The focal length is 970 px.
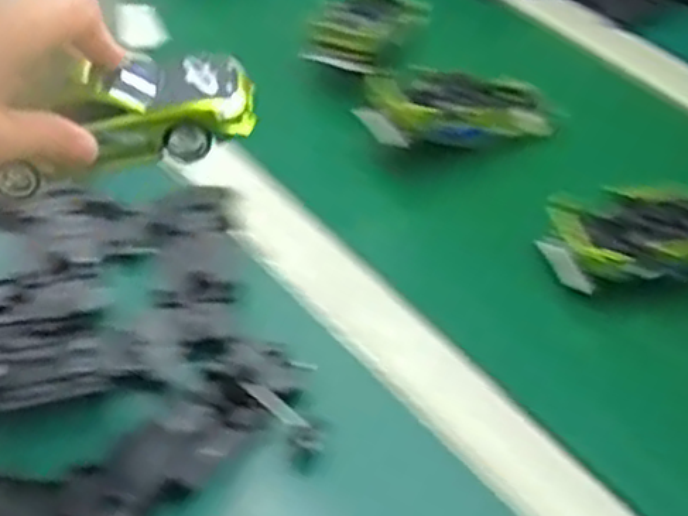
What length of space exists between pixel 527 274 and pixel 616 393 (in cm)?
9.7

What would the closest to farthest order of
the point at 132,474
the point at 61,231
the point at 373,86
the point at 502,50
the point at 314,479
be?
the point at 132,474 → the point at 314,479 → the point at 61,231 → the point at 373,86 → the point at 502,50

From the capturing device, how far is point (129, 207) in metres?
0.557

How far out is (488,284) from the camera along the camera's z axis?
0.667 metres

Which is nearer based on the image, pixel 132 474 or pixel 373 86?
pixel 132 474

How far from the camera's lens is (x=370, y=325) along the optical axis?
54.3cm

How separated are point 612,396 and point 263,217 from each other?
239mm

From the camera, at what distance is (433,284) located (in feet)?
2.248

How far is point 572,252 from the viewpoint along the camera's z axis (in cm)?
56.1

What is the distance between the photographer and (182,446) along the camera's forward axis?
449 millimetres

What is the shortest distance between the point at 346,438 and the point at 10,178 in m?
0.205

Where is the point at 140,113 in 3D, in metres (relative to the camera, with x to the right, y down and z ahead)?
(-0.084, -0.060, 0.397)

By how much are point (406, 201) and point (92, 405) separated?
0.310m

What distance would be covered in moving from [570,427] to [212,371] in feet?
0.825

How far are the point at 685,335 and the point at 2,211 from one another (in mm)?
405

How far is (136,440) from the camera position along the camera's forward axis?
17.58 inches

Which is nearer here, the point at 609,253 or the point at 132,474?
the point at 132,474

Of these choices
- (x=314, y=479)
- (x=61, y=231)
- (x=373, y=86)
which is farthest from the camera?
(x=373, y=86)

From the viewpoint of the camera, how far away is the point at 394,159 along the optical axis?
70.6 centimetres

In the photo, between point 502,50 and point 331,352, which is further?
point 502,50

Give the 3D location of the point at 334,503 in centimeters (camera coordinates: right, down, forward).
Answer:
(-0.5, 11.9, 47.2)

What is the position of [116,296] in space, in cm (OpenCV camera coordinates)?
(-11.9, 2.0, 50.0)

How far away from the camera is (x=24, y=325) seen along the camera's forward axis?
47.9cm
